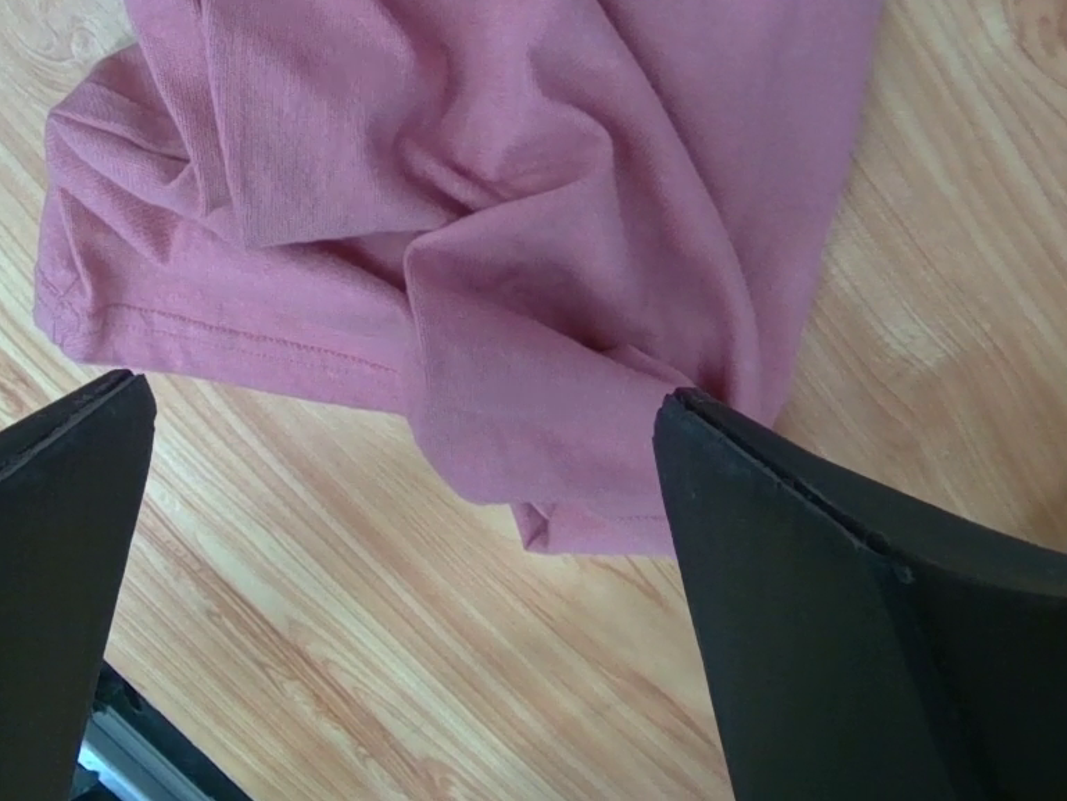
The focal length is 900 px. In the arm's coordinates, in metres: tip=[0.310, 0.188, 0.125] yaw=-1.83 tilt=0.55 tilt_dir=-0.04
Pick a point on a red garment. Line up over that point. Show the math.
Red garment: at (450, 160)
Spot straight below the gripper: (447, 260)
Error right in the picture ≈ -0.001 m
Error up in the picture ≈ 0.024 m
Picture right, in the arm's axes = (cos(yaw), sin(yaw)) = (cos(-1.83), sin(-1.83)) = (-0.256, -0.967)
Picture up, in the arm's axes = (-sin(yaw), cos(yaw)) = (0.967, -0.256)
Move = error right * picture right + error up * picture up = -0.001 * (-0.256, -0.967) + 0.024 * (0.967, -0.256) = (0.023, -0.005) m
Goal = tip + move = (0.310, 0.188) + (0.023, -0.005) = (0.333, 0.183) m
Distance to move = sqrt(0.023^2 + (-0.005)^2) = 0.024 m
Lined up to begin with (within 0.02 m)? 0.024 >= 0.02, so no
